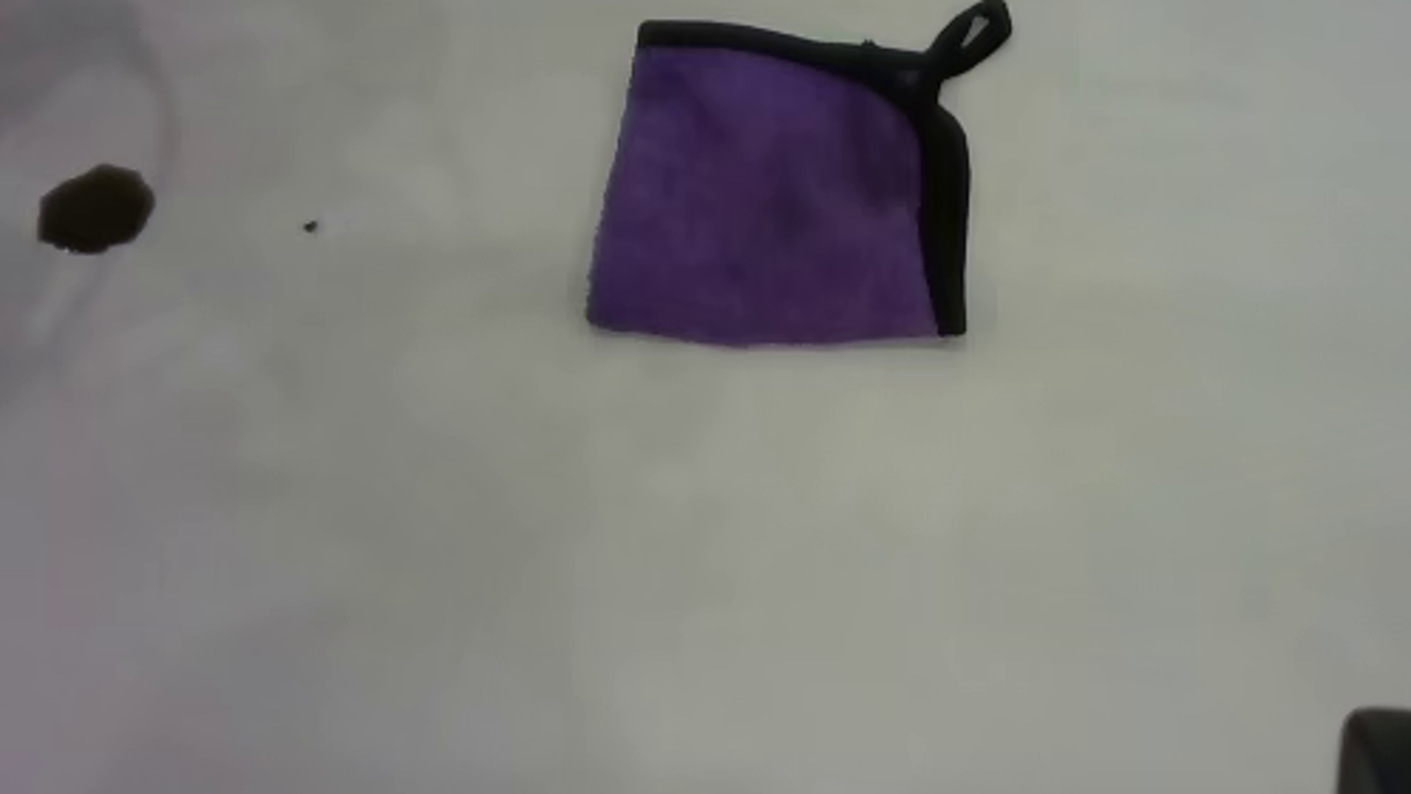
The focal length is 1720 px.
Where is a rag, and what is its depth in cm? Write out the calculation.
Pixel: (772, 197)
Opposite edges: (610, 171), (970, 171)
Size in the image = 970 - 610 = 360 px
Physical size ~ 11.7 cm
Distance from the camera = focal length * physical size / size in the image = 1720 * 11.7 / 360 = 55.9 cm
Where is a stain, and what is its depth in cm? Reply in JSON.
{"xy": [100, 208], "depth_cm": 56.2}
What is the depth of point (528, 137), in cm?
58.0
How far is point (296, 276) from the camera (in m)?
0.549
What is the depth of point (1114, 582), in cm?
50.0
